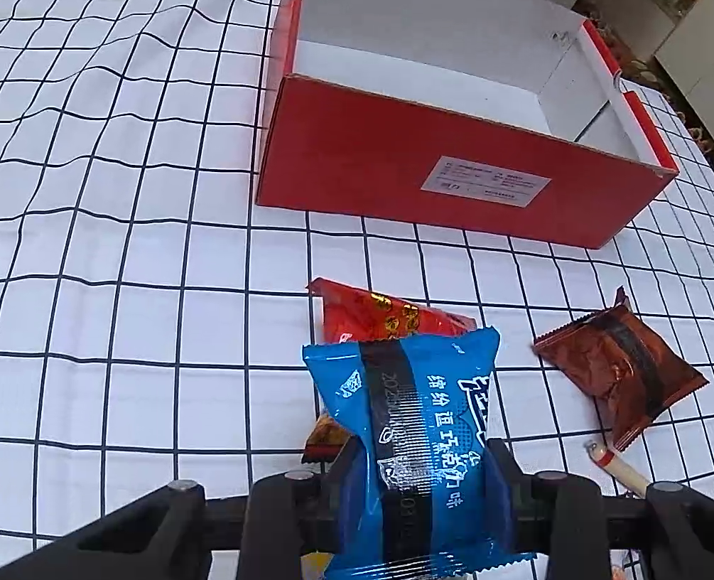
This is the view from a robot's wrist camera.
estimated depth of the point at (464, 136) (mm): 288
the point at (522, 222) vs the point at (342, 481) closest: point at (342, 481)
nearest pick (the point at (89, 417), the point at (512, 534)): point at (512, 534)
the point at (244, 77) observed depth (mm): 403
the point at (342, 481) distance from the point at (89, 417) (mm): 193
